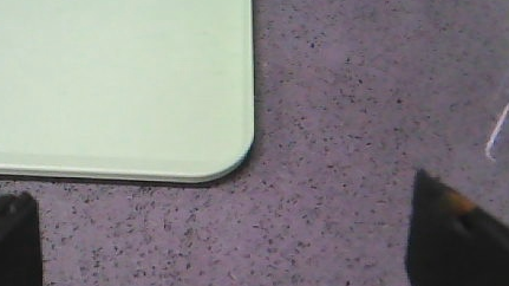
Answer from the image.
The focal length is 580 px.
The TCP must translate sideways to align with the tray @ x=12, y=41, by 0.137 meters left.
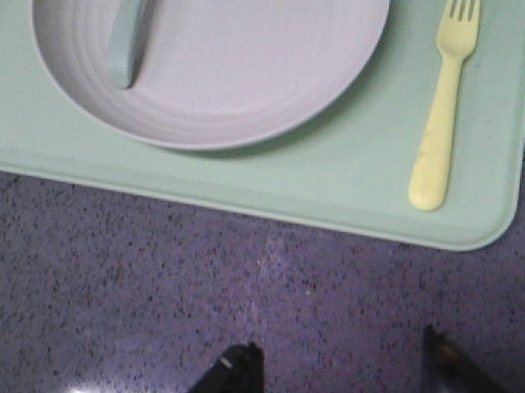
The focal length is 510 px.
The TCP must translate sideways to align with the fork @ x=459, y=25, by 0.081 meters right.
